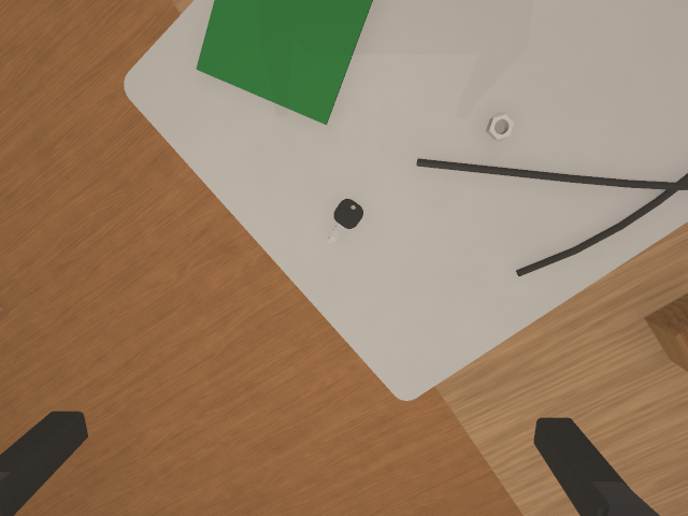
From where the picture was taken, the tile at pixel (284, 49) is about 279 millimetres away.
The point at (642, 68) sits 275 millimetres from the camera.
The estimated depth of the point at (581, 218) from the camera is 306 millimetres.
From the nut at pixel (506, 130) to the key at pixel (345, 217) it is 139 millimetres.
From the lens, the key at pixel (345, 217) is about 312 millimetres away.
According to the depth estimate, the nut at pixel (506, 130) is 284 millimetres from the camera.
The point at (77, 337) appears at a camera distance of 1406 millimetres.
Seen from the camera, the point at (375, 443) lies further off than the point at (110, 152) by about 253 millimetres.
